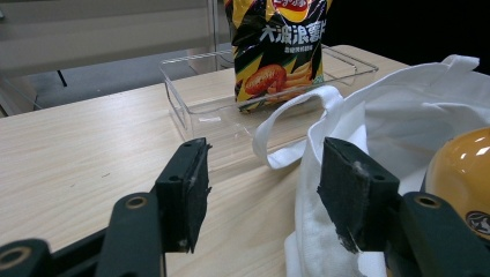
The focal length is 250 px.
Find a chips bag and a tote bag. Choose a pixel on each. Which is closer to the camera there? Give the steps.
Chips bag: pixel (276, 25), depth ≈ 29.7 cm
Tote bag: pixel (424, 105), depth ≈ 25.4 cm
Compare the depths: 25.4 < 29.7
Closer: tote bag
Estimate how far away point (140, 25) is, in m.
1.338
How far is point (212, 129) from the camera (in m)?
0.258
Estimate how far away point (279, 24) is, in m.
0.295
